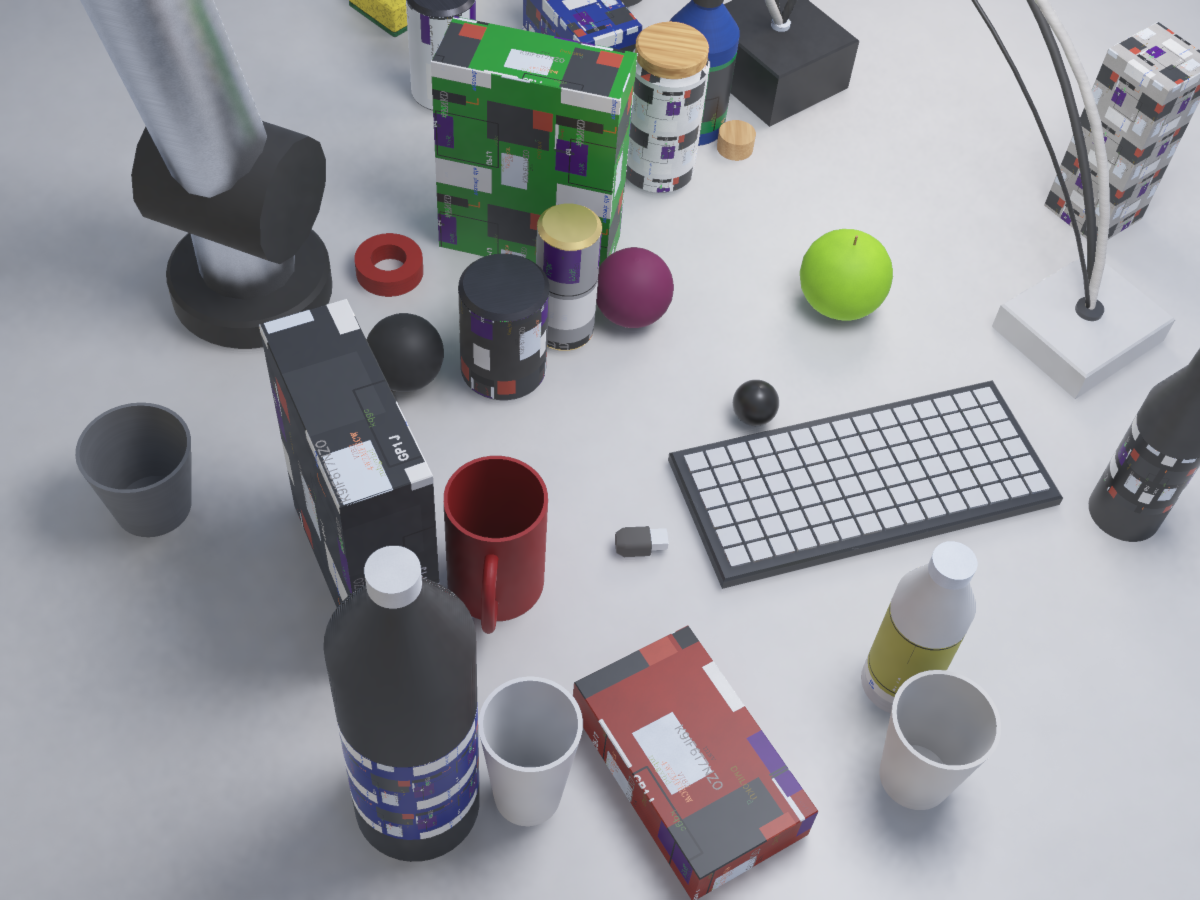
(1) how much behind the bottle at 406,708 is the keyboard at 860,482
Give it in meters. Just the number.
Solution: 0.38
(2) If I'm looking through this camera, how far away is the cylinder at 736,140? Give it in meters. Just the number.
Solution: 1.44
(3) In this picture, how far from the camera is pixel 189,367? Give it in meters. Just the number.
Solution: 1.26
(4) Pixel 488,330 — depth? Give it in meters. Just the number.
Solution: 1.18
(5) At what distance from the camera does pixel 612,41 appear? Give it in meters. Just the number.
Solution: 1.45
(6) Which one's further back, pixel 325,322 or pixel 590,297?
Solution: pixel 590,297
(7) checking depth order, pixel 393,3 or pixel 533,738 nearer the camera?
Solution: pixel 533,738
